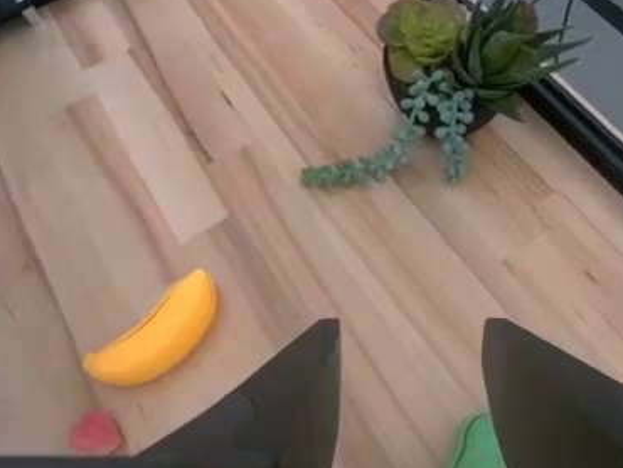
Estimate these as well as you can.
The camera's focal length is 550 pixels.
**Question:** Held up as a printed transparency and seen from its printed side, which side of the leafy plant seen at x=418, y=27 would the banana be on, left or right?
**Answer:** left

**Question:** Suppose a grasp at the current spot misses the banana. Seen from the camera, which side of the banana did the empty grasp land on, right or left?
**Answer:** right

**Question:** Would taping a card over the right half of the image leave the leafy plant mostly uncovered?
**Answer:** no

